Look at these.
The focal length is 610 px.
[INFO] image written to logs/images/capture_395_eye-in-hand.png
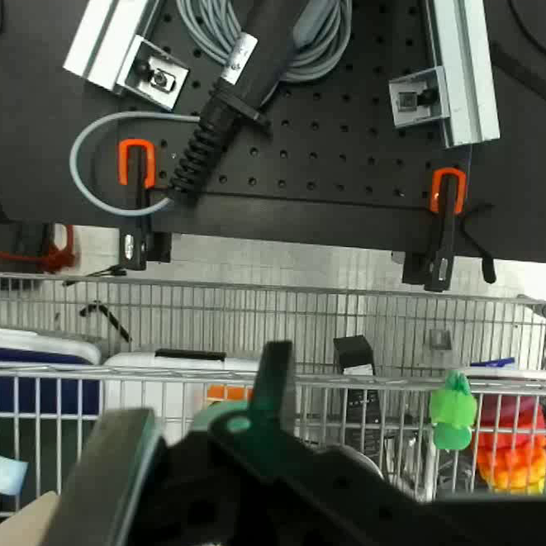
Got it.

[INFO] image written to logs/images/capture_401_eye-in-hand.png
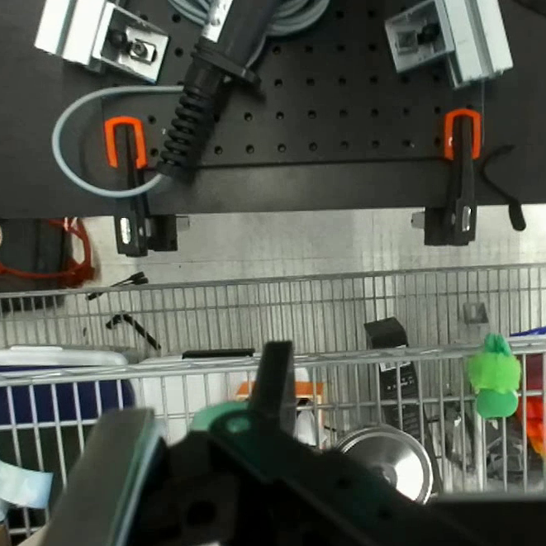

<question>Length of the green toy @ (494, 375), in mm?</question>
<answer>About 76 millimeters.</answer>
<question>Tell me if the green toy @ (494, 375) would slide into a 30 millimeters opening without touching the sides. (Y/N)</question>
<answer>N.</answer>
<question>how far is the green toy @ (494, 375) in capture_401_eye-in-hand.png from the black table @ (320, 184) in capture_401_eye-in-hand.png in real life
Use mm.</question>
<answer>About 227 millimeters.</answer>
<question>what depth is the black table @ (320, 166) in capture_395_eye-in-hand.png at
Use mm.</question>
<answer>About 541 millimeters.</answer>
